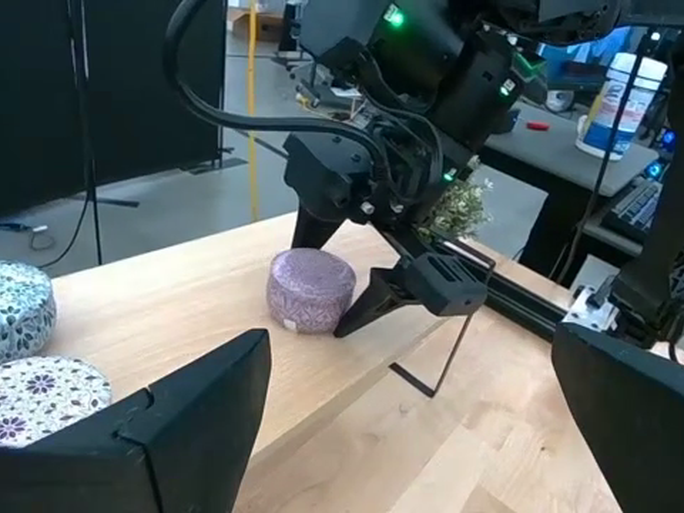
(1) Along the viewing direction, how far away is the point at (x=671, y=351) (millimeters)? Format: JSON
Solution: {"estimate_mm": 578}
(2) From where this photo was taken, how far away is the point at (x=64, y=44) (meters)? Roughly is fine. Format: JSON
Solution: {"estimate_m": 1.96}
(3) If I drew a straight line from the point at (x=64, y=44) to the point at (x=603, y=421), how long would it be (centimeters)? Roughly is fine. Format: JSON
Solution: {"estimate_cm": 240}
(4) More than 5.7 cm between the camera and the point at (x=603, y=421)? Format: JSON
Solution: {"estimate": true}
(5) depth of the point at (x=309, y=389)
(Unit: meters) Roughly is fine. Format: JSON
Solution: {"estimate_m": 0.29}
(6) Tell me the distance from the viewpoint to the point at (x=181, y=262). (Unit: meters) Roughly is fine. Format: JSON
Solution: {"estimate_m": 0.37}
